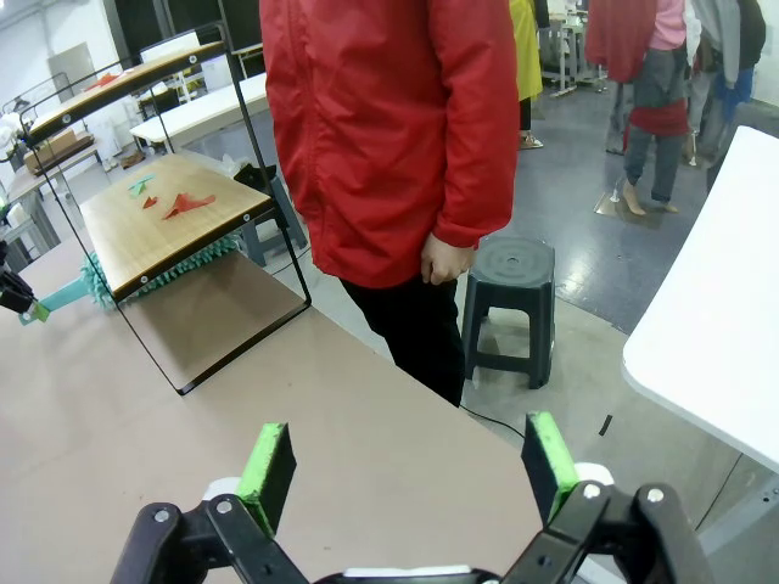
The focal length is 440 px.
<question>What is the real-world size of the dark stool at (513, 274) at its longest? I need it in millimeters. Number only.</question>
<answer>437</answer>
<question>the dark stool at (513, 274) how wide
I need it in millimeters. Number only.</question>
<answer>274</answer>
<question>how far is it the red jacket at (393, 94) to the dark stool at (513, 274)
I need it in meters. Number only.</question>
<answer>0.878</answer>
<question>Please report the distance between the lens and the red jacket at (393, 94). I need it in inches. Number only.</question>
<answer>19.3</answer>
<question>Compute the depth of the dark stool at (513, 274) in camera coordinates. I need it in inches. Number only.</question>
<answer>50.1</answer>
